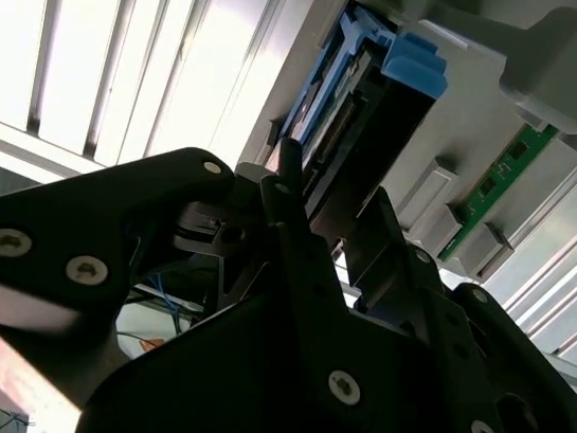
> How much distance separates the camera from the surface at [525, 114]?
25.3 cm
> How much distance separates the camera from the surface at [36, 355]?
6.4 cm
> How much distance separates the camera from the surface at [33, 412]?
6.5 cm
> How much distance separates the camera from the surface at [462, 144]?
27.1 cm
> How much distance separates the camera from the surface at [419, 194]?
28.5 cm
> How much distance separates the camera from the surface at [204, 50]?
25.8 cm
